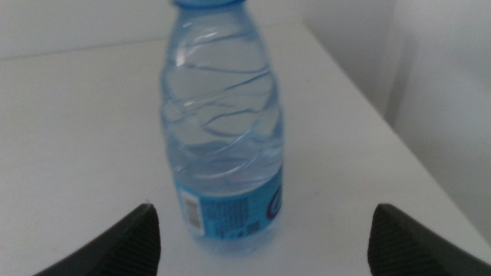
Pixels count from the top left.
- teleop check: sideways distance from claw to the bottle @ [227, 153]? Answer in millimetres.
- 15 millimetres to the left
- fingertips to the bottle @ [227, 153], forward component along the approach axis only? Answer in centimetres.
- About 4.6 centimetres
